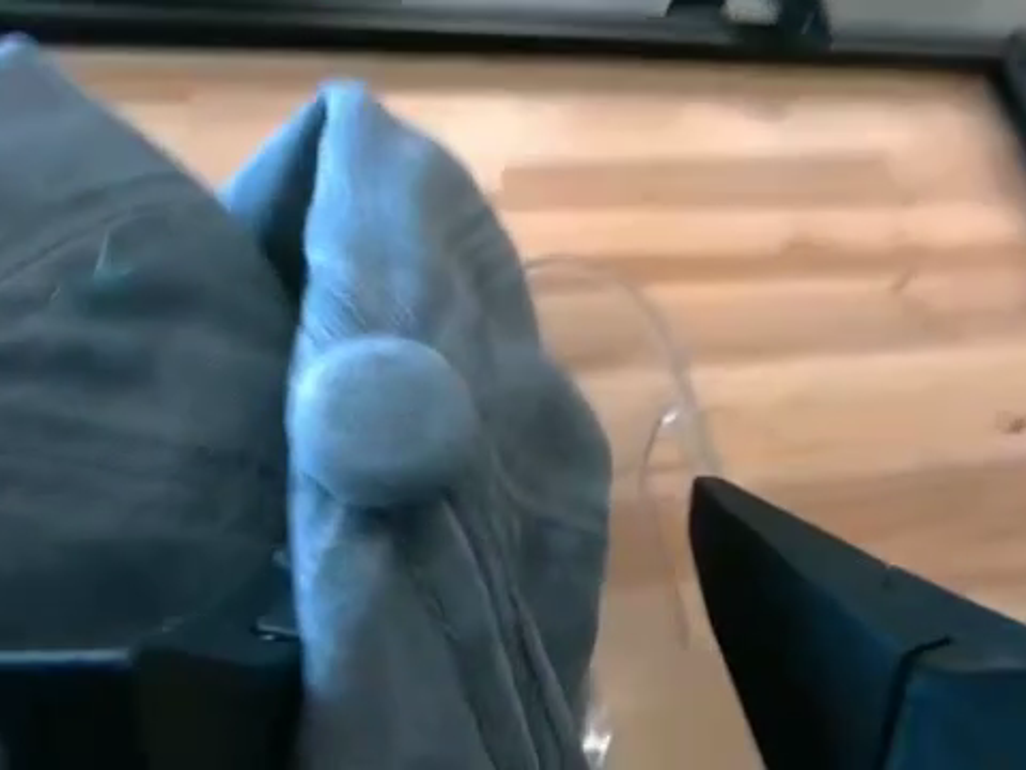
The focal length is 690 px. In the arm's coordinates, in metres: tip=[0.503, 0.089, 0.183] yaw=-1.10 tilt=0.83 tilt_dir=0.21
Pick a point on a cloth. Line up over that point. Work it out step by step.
Cloth: pixel (154, 381)
Where the gripper would land: (564, 517)
Error right in the image ≈ -0.065 m
Error up in the image ≈ 0.015 m
Image right, in the arm's axes = (cos(yaw), sin(yaw)) = (cos(-1.10), sin(-1.10)) = (0.454, -0.891)
Image up, in the arm's axes = (-sin(yaw), cos(yaw)) = (0.891, 0.454)
Move = error right · image right + error up · image up = -0.065 · (0.454, -0.891) + 0.015 · (0.891, 0.454) = (-0.016, 0.065) m
Target = tip + move = (0.503, 0.089) + (-0.016, 0.065) = (0.487, 0.154) m
Distance to move = √((-0.016)² + 0.065²) = 0.067 m
Lined up to begin with (within 0.02 m)? 0.067 ≥ 0.02, so no
